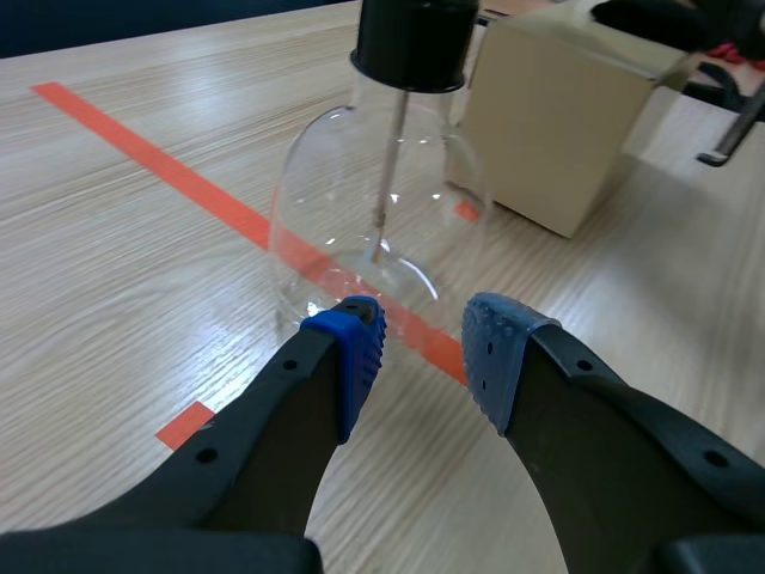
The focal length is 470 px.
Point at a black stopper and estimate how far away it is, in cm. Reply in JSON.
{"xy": [412, 42], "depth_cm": 14.1}
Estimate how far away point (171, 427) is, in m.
0.179
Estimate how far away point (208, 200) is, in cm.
28.3
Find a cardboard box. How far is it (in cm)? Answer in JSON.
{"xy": [564, 101], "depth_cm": 26.0}
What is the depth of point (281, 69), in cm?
43.9
